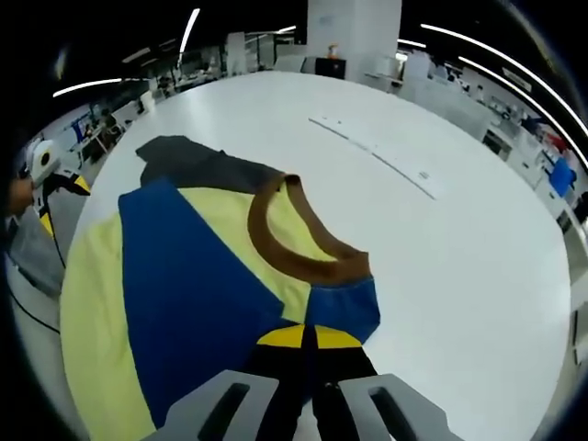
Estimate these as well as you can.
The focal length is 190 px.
Relative to the camera, the surface at x=358, y=107 sits at a depth of 429 millimeters.
The Euclidean distance from the surface at x=360, y=173 to the surface at x=186, y=309 measures 239 millimeters.
The distance from the camera to the surface at x=186, y=309 is 121 millimeters.
Seen from the camera, of the surface at x=316, y=331 and the surface at x=316, y=254 the further one is the surface at x=316, y=254.
